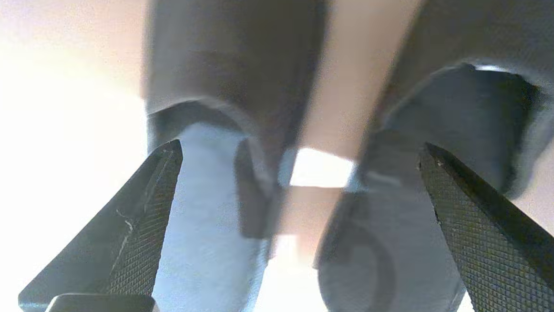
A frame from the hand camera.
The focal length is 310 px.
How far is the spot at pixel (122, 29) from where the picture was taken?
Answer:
8.1 in
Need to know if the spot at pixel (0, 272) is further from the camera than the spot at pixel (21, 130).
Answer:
yep
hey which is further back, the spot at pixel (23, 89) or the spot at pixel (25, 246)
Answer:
the spot at pixel (25, 246)
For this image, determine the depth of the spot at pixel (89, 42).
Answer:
8.1 in
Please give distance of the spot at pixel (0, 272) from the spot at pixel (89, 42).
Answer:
9.1 in
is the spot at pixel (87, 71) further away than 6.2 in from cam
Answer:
yep
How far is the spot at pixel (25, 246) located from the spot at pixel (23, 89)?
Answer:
5.9 in
